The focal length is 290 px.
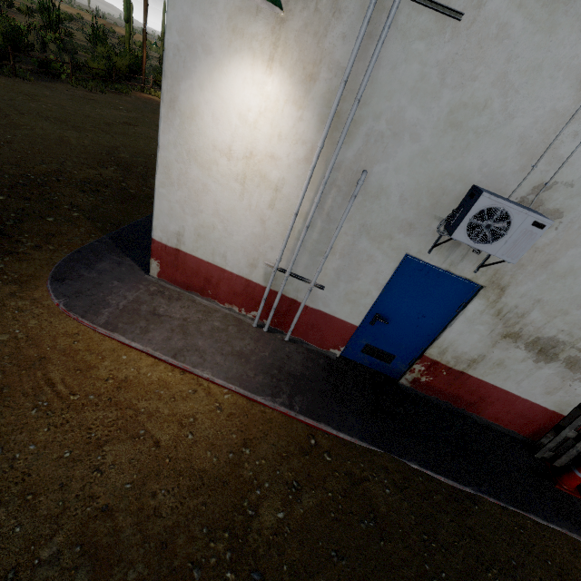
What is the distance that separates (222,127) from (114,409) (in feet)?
11.8

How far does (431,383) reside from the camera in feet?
16.2

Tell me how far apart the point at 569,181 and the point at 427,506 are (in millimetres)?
4085

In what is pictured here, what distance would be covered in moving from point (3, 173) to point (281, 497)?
26.7 ft

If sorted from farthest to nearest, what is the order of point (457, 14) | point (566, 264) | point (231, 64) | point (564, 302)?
point (564, 302), point (566, 264), point (231, 64), point (457, 14)

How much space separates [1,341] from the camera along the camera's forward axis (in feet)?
11.3

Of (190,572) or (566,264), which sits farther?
(566,264)

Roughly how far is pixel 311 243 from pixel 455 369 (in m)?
3.08

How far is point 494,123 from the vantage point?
2.98 meters

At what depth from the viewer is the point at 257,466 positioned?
10.9 ft

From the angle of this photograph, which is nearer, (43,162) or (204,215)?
(204,215)

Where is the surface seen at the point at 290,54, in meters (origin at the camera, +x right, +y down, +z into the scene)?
(0.00, -2.49, 3.08)

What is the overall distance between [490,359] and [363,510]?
9.42 ft

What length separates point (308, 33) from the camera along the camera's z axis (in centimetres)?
295

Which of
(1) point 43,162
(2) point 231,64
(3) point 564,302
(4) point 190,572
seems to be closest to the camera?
(4) point 190,572

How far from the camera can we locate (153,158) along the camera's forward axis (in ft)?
31.5

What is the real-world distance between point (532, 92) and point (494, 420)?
4885 millimetres

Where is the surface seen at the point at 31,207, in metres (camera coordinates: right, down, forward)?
(-4.99, -1.60, 5.59)

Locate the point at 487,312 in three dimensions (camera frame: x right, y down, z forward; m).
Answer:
(2.74, 0.31, 4.05)

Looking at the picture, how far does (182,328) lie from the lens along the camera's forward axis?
447cm

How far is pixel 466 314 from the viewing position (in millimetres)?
4141

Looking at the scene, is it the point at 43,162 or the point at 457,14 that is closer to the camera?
the point at 457,14

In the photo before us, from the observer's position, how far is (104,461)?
2.87m
